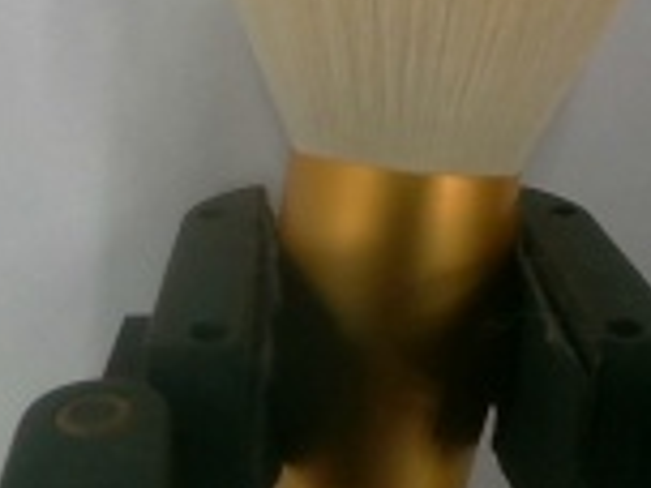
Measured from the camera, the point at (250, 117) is 11 cm away.
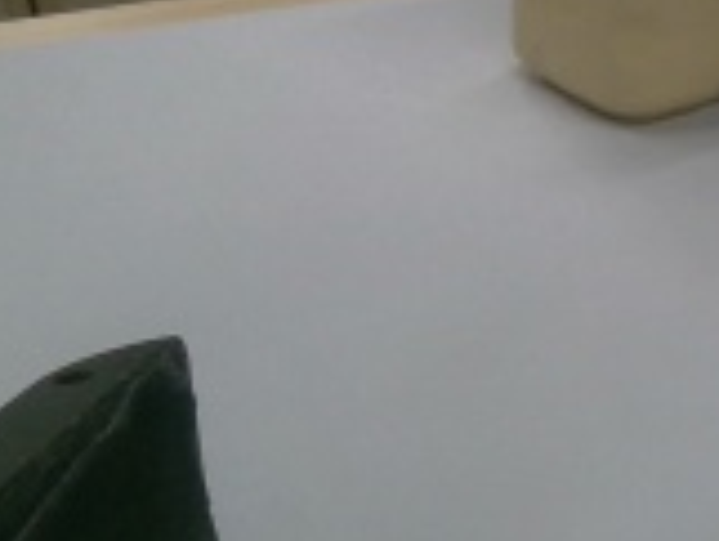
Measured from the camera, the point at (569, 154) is 33 cm away.
